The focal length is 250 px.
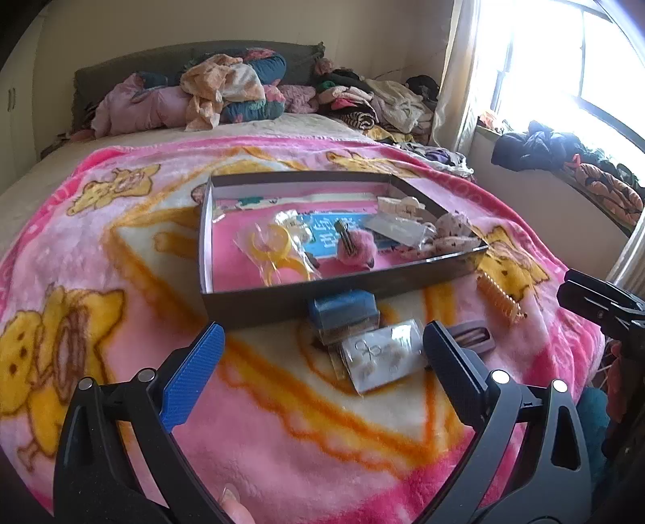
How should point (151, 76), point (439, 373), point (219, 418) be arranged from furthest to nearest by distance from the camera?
point (151, 76)
point (219, 418)
point (439, 373)

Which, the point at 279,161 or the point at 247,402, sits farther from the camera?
the point at 279,161

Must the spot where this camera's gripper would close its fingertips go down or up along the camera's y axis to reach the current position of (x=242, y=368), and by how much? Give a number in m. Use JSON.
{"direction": "down", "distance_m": 0.040}

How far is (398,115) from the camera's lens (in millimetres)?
1483

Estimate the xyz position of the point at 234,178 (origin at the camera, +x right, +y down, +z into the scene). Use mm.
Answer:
(-123, -109, 322)

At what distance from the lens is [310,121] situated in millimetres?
1156

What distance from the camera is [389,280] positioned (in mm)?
200

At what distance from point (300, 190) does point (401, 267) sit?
0.735ft

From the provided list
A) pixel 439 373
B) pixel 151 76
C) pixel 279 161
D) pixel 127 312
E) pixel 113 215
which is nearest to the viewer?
pixel 439 373

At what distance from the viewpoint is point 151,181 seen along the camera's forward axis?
0.360 meters

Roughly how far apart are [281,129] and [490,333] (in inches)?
38.33

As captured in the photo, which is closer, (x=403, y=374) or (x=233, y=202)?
(x=403, y=374)

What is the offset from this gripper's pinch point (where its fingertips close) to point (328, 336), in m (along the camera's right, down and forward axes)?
(0.005, 0.017, 0.026)

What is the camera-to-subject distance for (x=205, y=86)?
0.830 m

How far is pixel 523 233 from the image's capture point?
38.3cm

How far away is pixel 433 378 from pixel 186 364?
0.170 metres

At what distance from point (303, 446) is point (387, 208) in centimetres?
29.0

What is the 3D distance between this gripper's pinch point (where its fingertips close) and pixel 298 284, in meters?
0.040

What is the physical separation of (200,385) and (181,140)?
2.915ft

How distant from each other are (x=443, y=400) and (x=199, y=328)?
7.54 inches

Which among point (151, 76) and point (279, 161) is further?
point (151, 76)

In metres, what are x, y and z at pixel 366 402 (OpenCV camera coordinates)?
(0.030, 0.097, 0.144)

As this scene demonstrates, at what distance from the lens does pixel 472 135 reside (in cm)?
149.8

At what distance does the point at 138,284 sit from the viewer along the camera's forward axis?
0.605 ft

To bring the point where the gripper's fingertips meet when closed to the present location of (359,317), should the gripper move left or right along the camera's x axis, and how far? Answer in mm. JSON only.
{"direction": "right", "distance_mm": 25}

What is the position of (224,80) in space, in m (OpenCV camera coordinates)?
(-0.445, -0.809, 0.863)

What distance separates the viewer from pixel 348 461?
10.9cm
